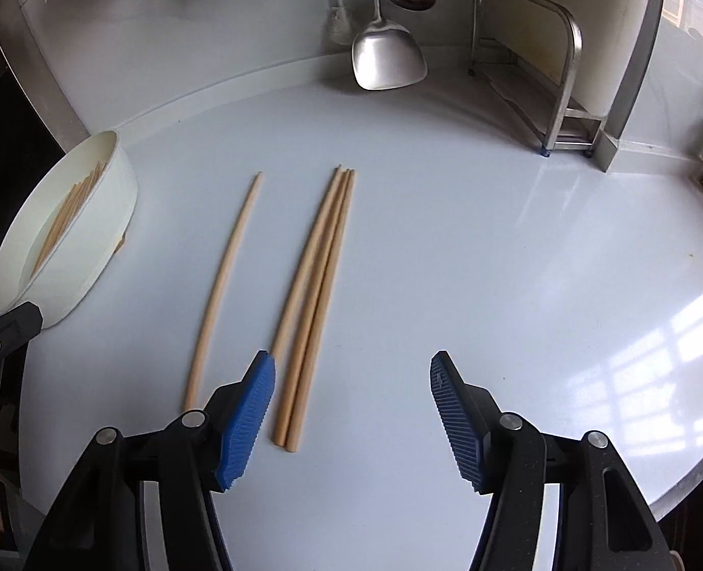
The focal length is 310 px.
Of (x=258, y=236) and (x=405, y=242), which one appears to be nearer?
(x=405, y=242)

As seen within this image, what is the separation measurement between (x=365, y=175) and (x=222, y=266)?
0.151 m

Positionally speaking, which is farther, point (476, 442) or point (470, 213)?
point (470, 213)

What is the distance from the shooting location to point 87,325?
0.780 ft

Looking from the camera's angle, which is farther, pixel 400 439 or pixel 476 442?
pixel 400 439

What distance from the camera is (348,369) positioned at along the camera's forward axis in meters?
0.195

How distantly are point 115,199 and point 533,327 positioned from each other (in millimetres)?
398

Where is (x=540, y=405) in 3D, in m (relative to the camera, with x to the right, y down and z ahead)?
(0.122, 0.077, 0.166)

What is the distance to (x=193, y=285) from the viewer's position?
242mm

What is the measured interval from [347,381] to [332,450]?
46 mm

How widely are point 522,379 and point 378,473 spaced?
10.9 centimetres

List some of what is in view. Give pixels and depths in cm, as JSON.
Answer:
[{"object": "steel spatula", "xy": [389, 57], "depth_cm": 31.1}, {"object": "counter", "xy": [503, 244], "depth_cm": 22.5}, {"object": "metal rack", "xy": [554, 67], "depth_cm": 22.4}, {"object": "basin", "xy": [90, 244], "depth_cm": 22.9}]

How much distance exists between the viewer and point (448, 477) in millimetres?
155

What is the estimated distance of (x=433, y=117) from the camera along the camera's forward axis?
31.5 centimetres

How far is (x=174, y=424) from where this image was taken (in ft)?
0.230

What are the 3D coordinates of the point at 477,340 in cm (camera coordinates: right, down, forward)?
(8.3, 3.6, 19.4)

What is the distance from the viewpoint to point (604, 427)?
14.7cm

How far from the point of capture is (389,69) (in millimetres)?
323
